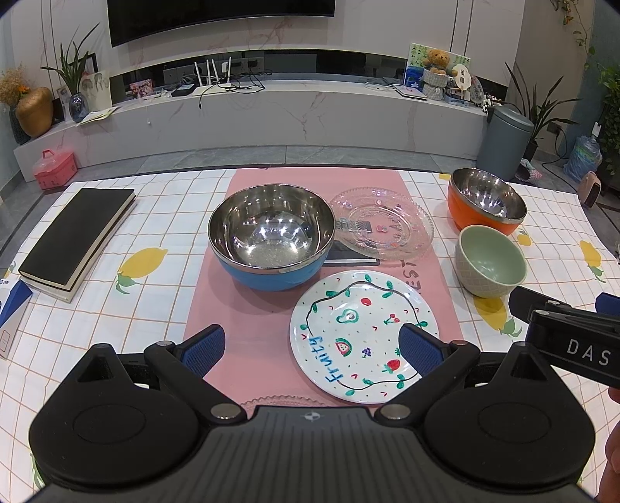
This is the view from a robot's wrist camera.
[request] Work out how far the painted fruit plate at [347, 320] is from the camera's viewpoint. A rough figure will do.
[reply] approximately 11 in
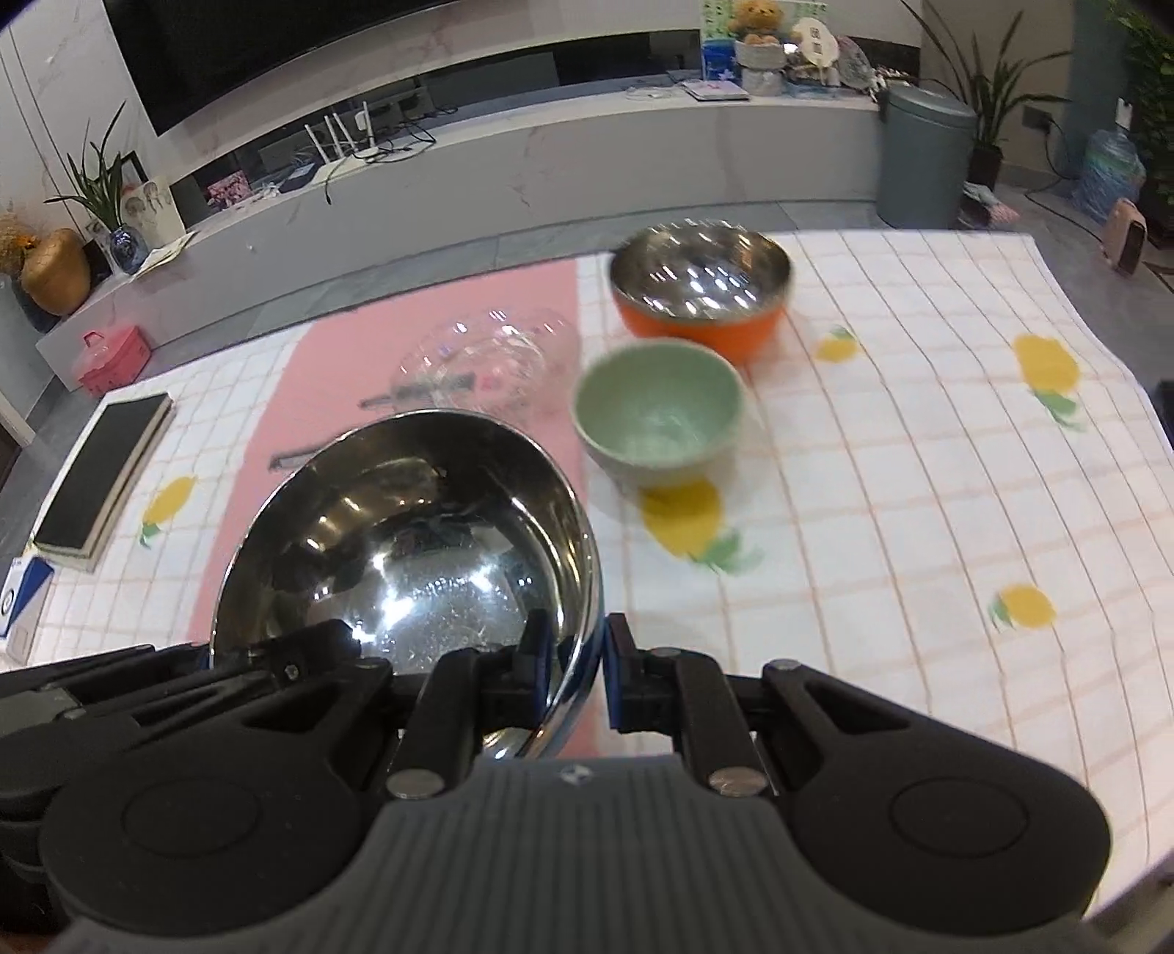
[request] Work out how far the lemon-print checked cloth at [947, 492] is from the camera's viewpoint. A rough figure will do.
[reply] approximately 12 in
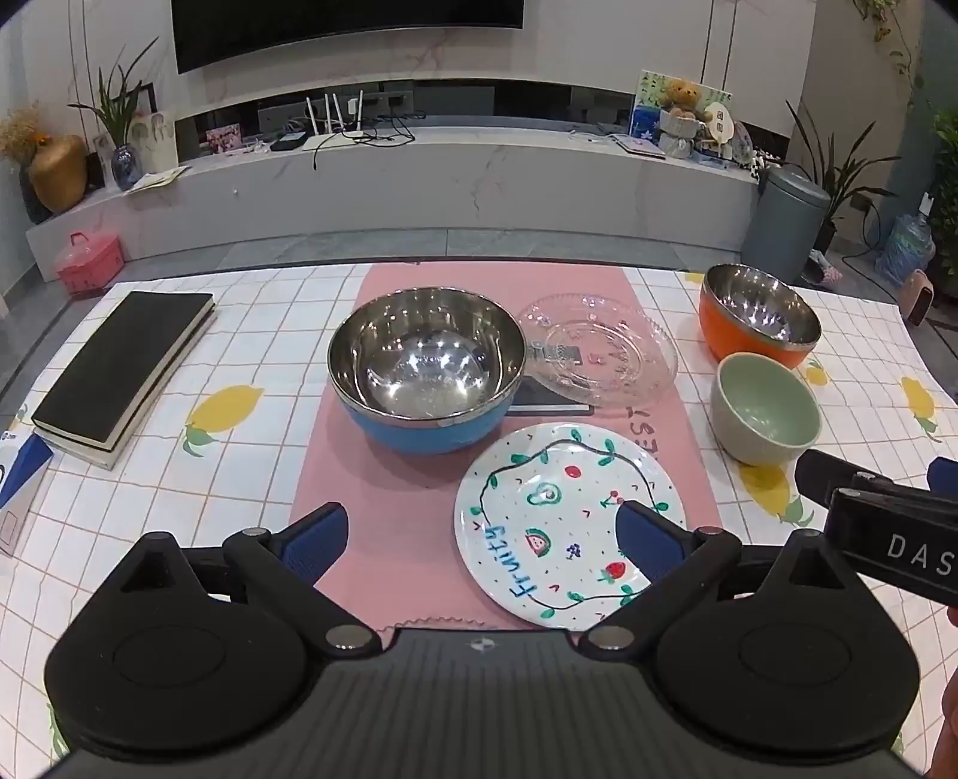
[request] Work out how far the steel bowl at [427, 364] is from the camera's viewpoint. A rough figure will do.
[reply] approximately 13 in
